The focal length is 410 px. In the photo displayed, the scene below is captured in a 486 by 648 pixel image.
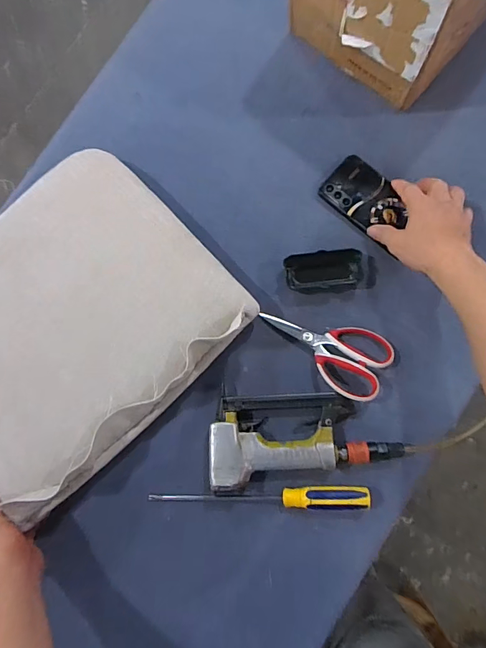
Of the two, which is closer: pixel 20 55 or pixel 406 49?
pixel 406 49

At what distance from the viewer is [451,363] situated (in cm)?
58.7

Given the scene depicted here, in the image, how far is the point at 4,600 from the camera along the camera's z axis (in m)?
0.471

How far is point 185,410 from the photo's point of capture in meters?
0.590

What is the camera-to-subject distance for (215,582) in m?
0.549

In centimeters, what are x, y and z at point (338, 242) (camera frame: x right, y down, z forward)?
(13.8, -11.9, 59.7)

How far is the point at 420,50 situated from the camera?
0.517 m

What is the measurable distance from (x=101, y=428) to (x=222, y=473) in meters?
0.168

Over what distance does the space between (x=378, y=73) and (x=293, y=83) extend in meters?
0.134

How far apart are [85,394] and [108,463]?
106mm

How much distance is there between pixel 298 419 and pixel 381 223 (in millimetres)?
298

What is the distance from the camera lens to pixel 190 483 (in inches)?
22.63

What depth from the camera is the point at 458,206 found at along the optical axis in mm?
526

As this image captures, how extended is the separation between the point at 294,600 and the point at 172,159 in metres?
0.677

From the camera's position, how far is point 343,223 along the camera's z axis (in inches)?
23.62

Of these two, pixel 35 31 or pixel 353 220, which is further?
pixel 35 31

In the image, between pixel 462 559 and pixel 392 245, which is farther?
pixel 462 559

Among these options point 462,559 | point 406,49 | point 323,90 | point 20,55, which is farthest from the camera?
point 20,55

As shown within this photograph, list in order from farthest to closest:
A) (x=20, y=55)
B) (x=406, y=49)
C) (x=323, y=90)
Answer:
1. (x=20, y=55)
2. (x=323, y=90)
3. (x=406, y=49)

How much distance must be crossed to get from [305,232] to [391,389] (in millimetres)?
258

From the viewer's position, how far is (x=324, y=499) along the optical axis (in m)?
0.537

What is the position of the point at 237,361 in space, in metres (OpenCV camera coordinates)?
(-0.008, 0.054, 0.599)

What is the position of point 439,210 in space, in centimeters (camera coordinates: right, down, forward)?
(24.1, -13.8, 50.3)
